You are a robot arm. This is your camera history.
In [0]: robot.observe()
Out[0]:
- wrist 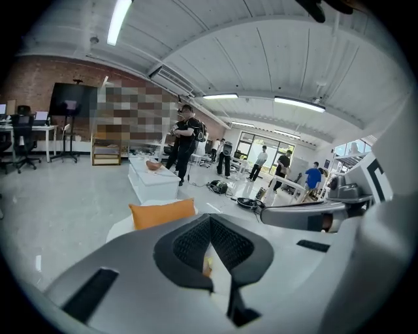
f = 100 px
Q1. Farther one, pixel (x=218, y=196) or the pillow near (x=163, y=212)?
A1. pixel (x=218, y=196)

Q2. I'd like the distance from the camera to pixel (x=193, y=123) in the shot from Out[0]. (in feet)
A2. 5.3

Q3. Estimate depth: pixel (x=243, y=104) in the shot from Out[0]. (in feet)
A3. 10.5

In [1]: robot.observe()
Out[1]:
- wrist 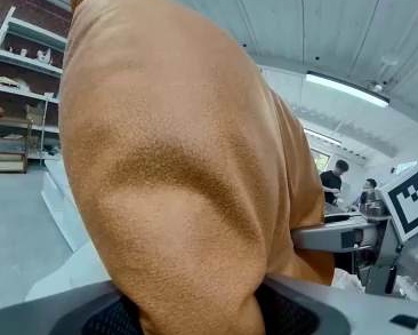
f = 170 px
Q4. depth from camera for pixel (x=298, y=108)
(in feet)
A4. 13.2

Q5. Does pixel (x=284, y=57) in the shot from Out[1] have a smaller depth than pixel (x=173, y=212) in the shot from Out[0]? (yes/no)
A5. no

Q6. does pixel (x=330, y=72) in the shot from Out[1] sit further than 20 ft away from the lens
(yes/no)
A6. no

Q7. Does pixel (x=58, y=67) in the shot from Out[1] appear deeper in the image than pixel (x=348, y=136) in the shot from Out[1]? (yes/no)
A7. no

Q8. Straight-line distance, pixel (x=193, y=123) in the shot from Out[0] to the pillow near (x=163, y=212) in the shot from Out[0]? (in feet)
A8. 5.0

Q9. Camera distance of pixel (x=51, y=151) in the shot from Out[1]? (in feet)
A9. 7.1

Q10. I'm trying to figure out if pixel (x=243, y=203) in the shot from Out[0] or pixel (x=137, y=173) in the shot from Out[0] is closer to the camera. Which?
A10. pixel (x=137, y=173) in the shot from Out[0]

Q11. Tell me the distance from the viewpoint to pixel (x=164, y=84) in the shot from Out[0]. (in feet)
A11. 8.2

